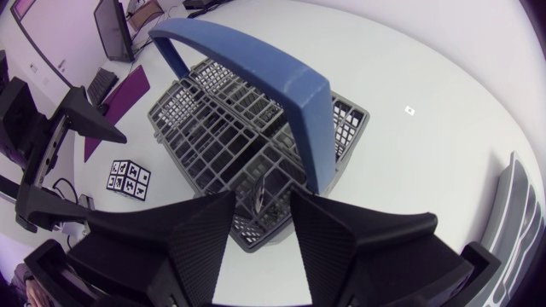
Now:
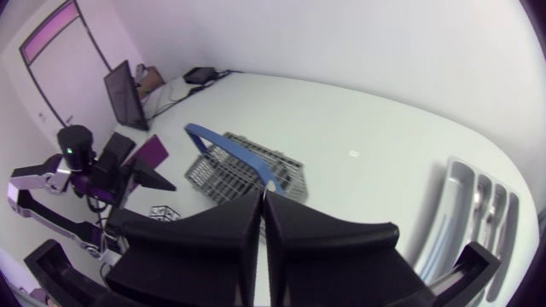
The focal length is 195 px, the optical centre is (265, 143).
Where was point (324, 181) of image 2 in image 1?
[370, 143]
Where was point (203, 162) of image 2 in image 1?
[181, 93]
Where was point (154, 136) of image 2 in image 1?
[139, 68]
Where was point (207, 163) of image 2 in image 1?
[186, 94]
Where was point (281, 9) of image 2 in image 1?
out of view
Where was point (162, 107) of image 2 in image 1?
hidden
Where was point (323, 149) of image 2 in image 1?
[368, 95]
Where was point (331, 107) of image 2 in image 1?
[374, 44]
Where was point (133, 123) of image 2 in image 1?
[120, 56]
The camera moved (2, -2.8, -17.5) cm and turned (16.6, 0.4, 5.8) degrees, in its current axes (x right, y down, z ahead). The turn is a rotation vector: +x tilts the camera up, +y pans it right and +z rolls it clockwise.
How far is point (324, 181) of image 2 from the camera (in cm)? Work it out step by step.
Match in image 1: (370, 143)
Lens distortion: too large to triangulate
Estimated depth ≈ 42.4 cm
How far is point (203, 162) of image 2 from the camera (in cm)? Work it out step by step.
Match in image 1: (181, 93)
Lens distortion: too large to triangulate
Estimated depth ≈ 41.1 cm
